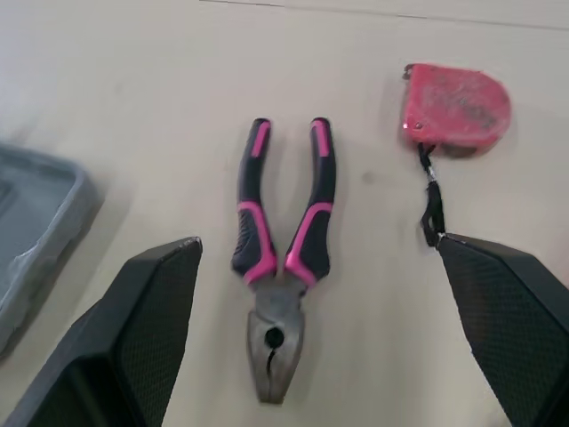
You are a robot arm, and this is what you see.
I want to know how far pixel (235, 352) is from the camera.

16.9 centimetres

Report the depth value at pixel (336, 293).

17.9 centimetres

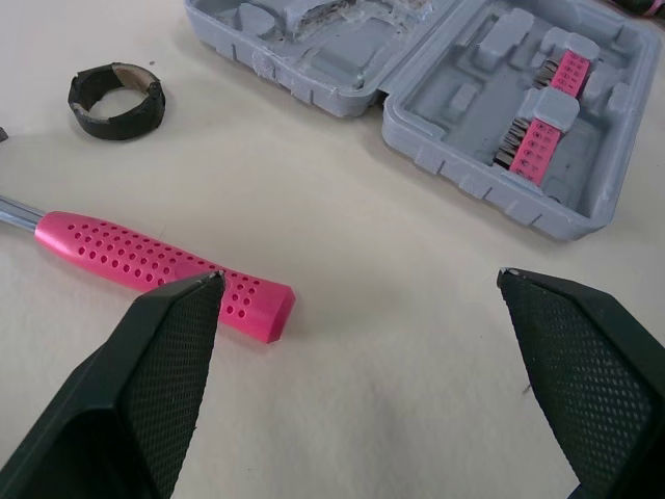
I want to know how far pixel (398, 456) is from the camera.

14.6 centimetres

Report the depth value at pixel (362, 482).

14.1 centimetres

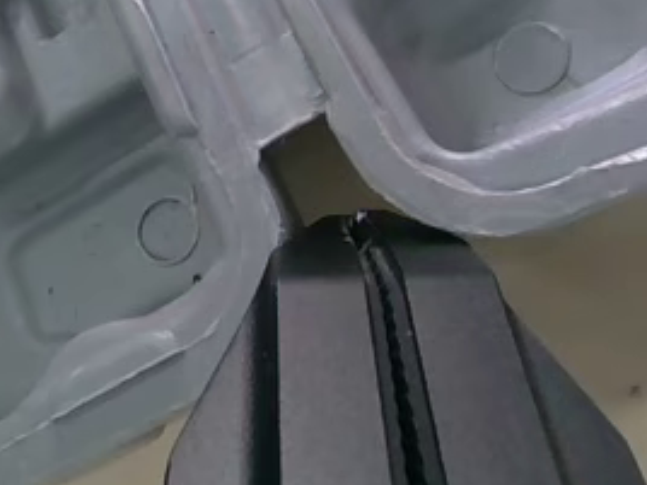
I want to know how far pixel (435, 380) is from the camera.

7.1 centimetres

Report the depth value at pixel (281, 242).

9.6 centimetres

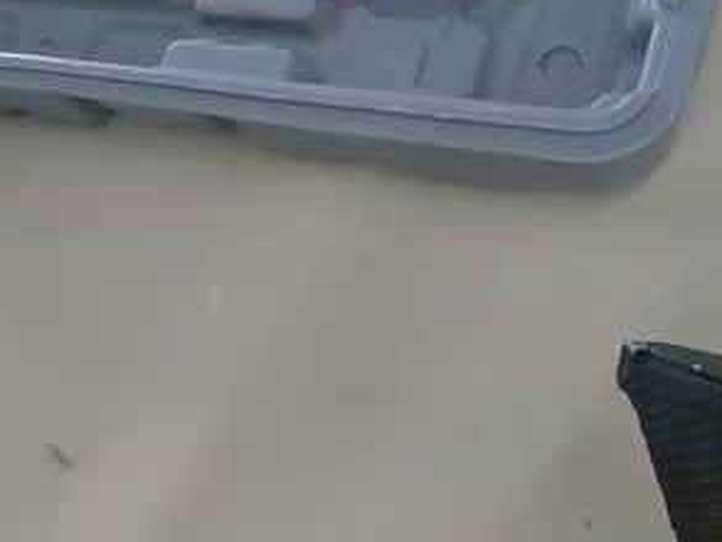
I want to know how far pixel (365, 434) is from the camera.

17.8 centimetres

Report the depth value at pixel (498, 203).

18.7 centimetres

